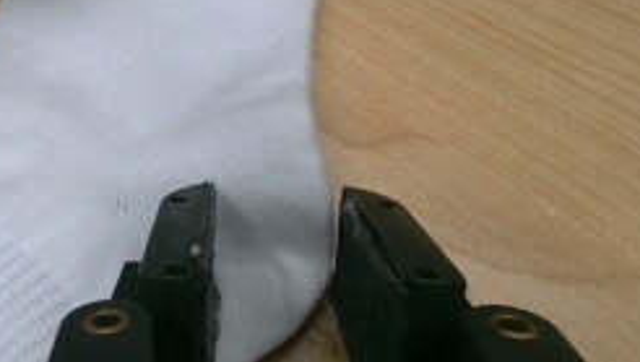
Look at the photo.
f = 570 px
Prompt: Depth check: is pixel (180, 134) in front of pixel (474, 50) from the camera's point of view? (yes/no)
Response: yes

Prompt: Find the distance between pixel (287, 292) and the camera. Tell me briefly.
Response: Depth: 95 millimetres.

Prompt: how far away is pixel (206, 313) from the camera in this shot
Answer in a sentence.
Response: It's roughly 75 millimetres from the lens.

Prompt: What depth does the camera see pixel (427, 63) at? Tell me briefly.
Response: Maybe 146 millimetres.

